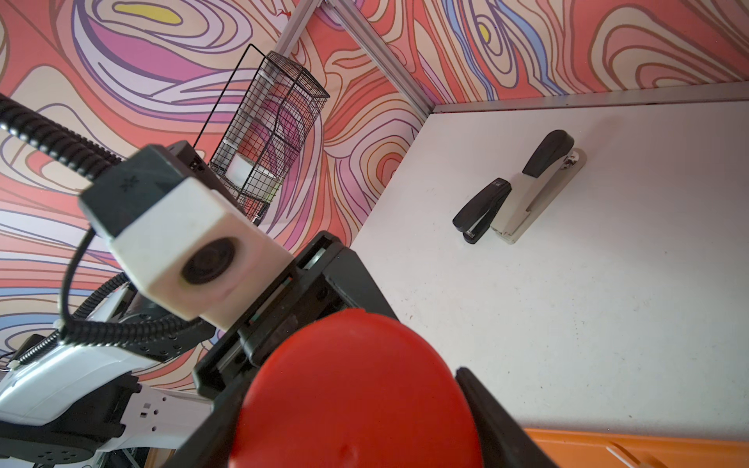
(1) How far does the hand have to reach forward to get level with the black stapler? Use a full sentence.
Solution: Ignoring sideways offset, the black stapler is ahead of the fingertips along the gripper's axis by 32.3 cm.
(2) I need the distance between the fingertips and the red container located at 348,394. Use a full sentence.
Solution: The gap between the jaw tips and the red container is about 2.2 cm.
(3) How far left/right must the TCP travel to sit in line with the black stapler? Use a full sentence.
Solution: The arm's lateral step to align the jaws with the black stapler is 18.7 cm to the right.
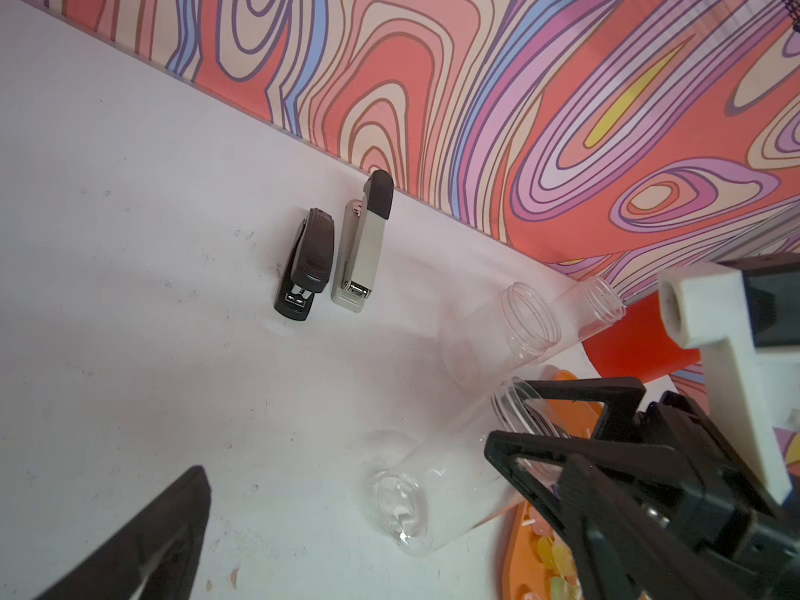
(4) How far does the hand have to reach forward to get level with the orange tray located at 512,550? Use a full sentence.
Solution: Ignoring sideways offset, the orange tray located at 512,550 is ahead of the fingertips along the gripper's axis by 8.9 cm.
(5) How far left/right must the TCP travel to sit in line with the orange tray located at 512,550? Use a full sentence.
Solution: The arm's lateral step to align the jaws with the orange tray located at 512,550 is 11.3 cm to the right.
